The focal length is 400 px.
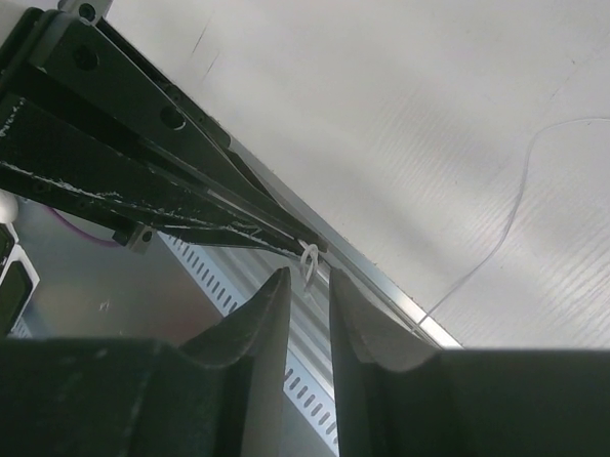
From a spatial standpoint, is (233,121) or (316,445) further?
(233,121)

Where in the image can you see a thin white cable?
(310, 257)

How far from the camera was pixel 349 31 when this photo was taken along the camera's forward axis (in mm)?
392

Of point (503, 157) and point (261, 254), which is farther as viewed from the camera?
point (261, 254)

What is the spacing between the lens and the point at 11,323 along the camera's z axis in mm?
709

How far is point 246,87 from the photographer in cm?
45.7

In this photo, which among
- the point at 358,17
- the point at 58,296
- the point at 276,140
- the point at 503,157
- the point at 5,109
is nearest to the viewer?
the point at 5,109

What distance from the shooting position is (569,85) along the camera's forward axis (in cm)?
29.5

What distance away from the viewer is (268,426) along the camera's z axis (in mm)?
69

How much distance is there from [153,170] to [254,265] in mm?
300

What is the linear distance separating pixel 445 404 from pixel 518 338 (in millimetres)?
327

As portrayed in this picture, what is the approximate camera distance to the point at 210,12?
49.1 centimetres

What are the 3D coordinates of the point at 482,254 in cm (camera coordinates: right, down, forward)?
(14.5, 2.1, 32.4)

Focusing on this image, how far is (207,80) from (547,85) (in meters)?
0.366

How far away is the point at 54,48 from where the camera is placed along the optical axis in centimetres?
12.5

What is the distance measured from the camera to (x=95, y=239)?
592 millimetres

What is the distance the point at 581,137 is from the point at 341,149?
198 mm

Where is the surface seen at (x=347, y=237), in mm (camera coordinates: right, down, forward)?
(41, 8, 387)
